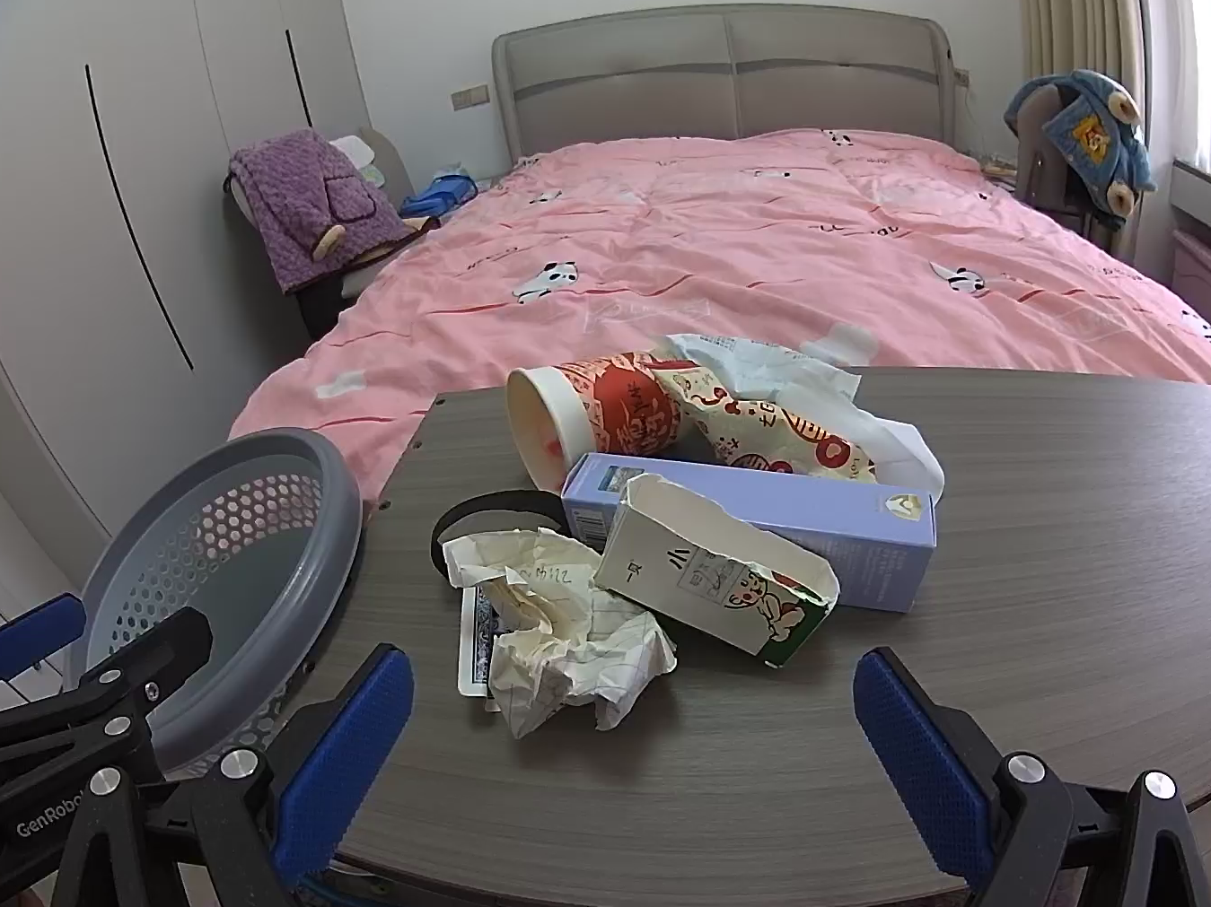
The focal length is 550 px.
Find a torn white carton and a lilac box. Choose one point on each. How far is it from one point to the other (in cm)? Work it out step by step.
Torn white carton: pixel (723, 586), depth ≈ 18.7 cm
Lilac box: pixel (813, 532), depth ≈ 19.6 cm
Difference in the image plane ≈ 3.9 cm
Depth difference = 19.6 − 18.7 = 0.9 cm
Distance = √(difference in the image plane² + depth difference²) = √(3.9² + 0.9²) = 4.0 cm
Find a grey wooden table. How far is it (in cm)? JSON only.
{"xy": [1083, 613], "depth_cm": 18.8}
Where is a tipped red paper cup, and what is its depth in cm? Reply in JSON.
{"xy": [590, 425], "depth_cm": 24.8}
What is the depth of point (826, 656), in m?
0.20
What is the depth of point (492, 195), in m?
1.44
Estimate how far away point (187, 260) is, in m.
1.05
